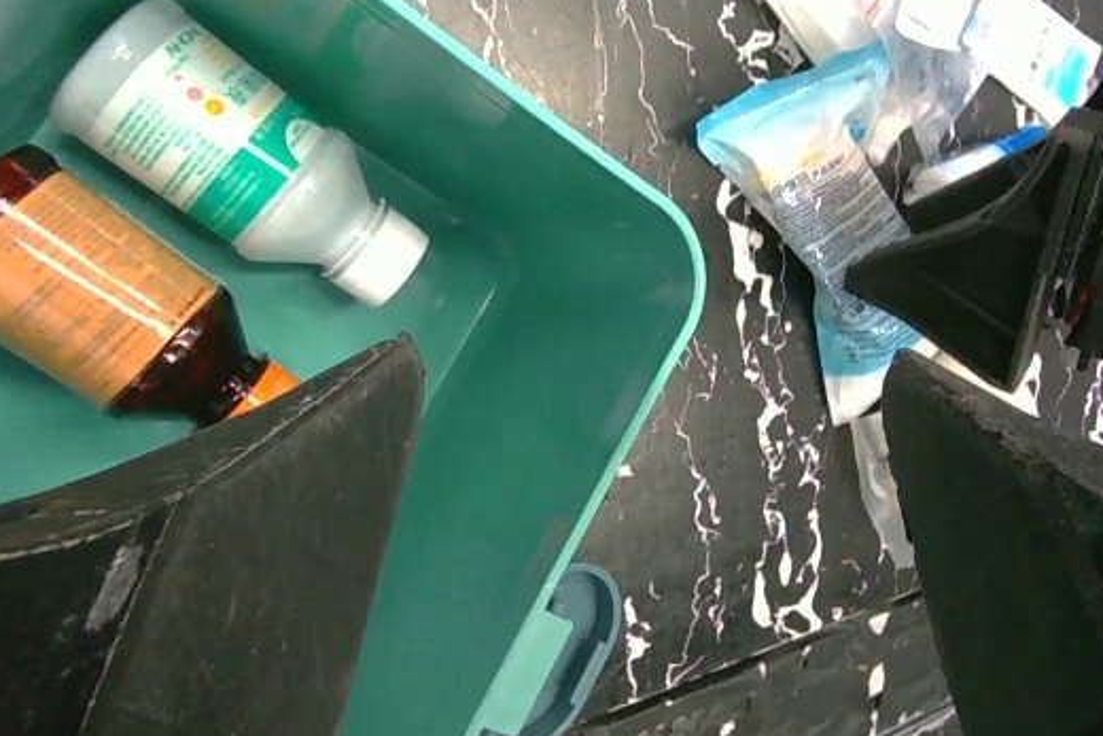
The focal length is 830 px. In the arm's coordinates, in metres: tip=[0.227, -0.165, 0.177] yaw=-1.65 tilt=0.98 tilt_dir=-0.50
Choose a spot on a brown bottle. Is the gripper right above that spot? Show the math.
Brown bottle: at (111, 300)
Spot straight below the gripper: (411, 304)
Error right in the image ≈ -0.087 m
Error up in the image ≈ 0.006 m
Image right, in the arm's axes = (cos(yaw), sin(yaw)) = (cos(-1.65), sin(-1.65)) = (-0.079, -0.997)
Image up, in the arm's axes = (-sin(yaw), cos(yaw)) = (0.997, -0.079)
Move = error right * image right + error up * image up = -0.087 * (-0.079, -0.997) + 0.006 * (0.997, -0.079) = (0.013, 0.086) m
New position = tip + move = (0.227, -0.165) + (0.013, 0.086) = (0.240, -0.079) m
Length of the move = sqrt(0.013^2 + 0.086^2) = 0.087 m
Lined up (within 0.02 m)? 0.087 >= 0.02, so no
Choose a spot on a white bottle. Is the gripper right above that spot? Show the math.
White bottle: at (230, 145)
Spot straight below the gripper: (411, 304)
Error right in the image ≈ -0.060 m
Error up in the image ≈ 0.046 m
Image right, in the arm's axes = (cos(yaw), sin(yaw)) = (cos(-1.65), sin(-1.65)) = (-0.079, -0.997)
Image up, in the arm's axes = (-sin(yaw), cos(yaw)) = (0.997, -0.079)
Move = error right * image right + error up * image up = -0.060 * (-0.079, -0.997) + 0.046 * (0.997, -0.079) = (0.051, 0.056) m
New position = tip + move = (0.227, -0.165) + (0.051, 0.056) = (0.278, -0.109) m
Length of the move = sqrt(0.051^2 + 0.056^2) = 0.076 m
Lined up (within 0.02 m)? 0.076 >= 0.02, so no
